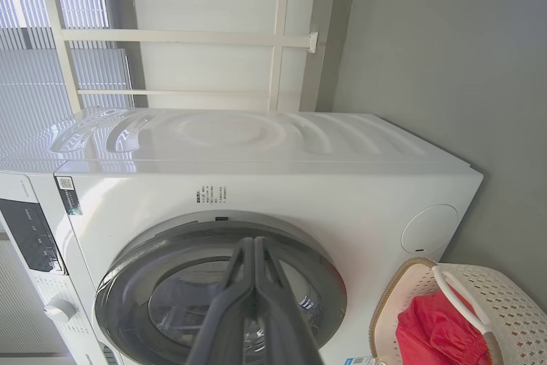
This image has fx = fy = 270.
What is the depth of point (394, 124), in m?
0.630
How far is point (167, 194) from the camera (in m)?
0.387
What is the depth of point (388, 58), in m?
0.652
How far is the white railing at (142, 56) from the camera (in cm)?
87.1
